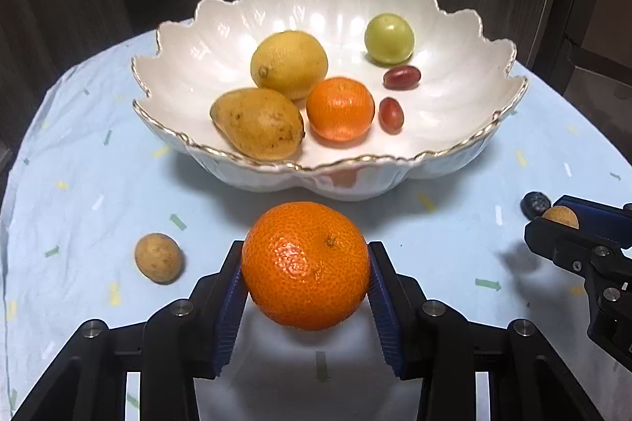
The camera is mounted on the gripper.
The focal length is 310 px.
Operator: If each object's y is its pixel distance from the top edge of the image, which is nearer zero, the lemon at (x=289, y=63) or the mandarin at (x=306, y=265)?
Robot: the lemon
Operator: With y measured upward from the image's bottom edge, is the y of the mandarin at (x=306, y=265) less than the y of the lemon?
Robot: yes
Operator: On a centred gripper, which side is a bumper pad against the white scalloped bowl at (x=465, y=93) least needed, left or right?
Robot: left
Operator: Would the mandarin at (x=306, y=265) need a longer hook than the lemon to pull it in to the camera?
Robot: no
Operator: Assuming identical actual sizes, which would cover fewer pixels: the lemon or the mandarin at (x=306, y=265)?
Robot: the lemon
